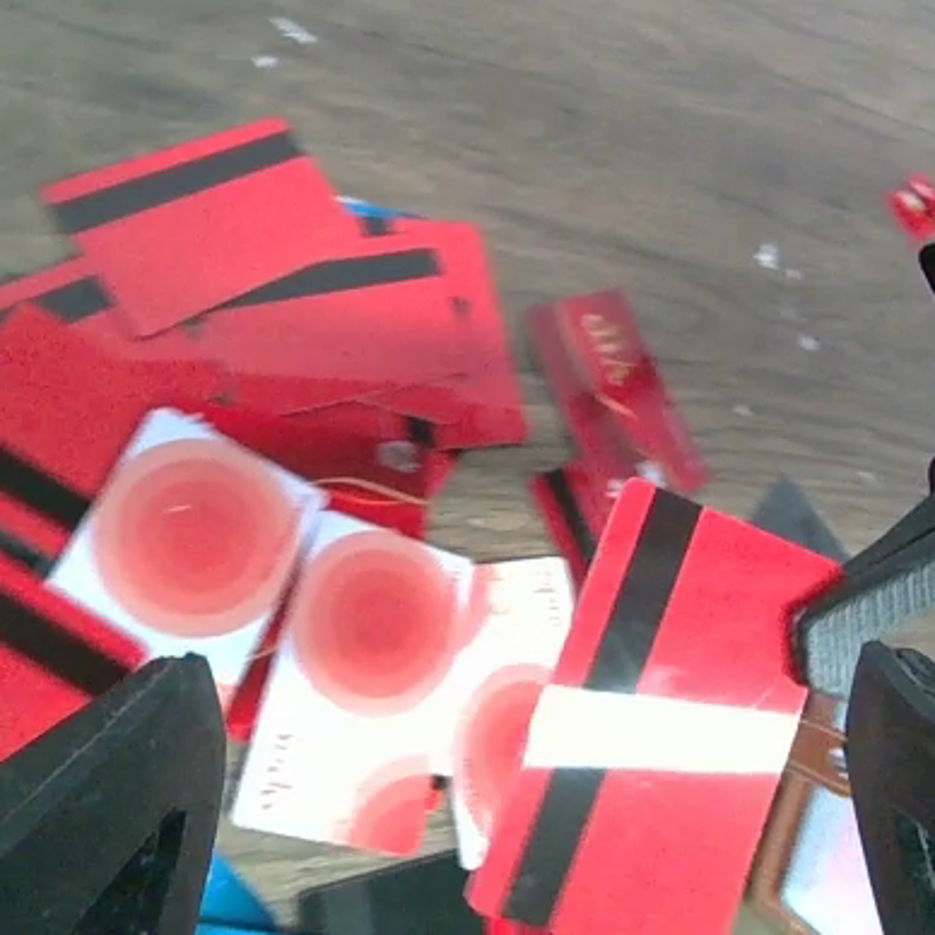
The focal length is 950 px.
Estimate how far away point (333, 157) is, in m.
0.333
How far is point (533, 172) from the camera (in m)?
0.383
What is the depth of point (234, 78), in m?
0.322
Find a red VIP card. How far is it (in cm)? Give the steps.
Position in the image: (668, 712)
Edges: (545, 690), (777, 778)
Size in the image = sqrt((777 - 545)**2 + (778 - 690)**2) = 248 px
Real size ~ 5.1 cm
Distance = focal length * real size / size in the image = 950 * 5.1 / 248 = 19.5 cm
